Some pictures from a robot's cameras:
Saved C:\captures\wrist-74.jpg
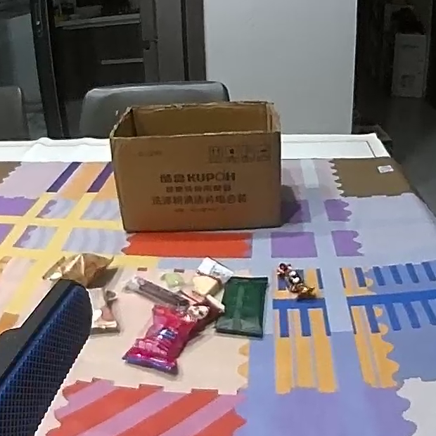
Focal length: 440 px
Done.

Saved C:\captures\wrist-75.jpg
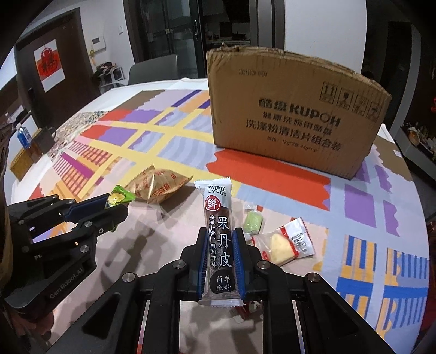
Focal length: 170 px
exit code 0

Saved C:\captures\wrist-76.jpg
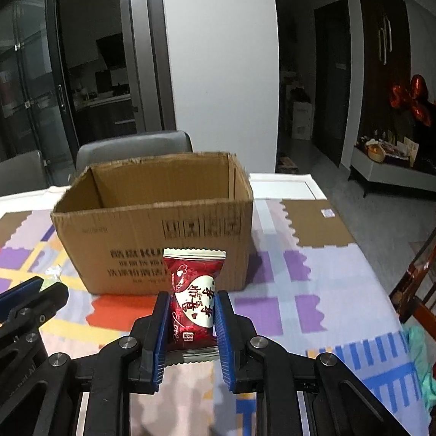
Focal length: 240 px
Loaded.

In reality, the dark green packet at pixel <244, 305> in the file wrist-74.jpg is 50 mm wide.
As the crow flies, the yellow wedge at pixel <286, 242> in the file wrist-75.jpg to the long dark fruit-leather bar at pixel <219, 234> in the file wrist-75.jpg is 91 mm.
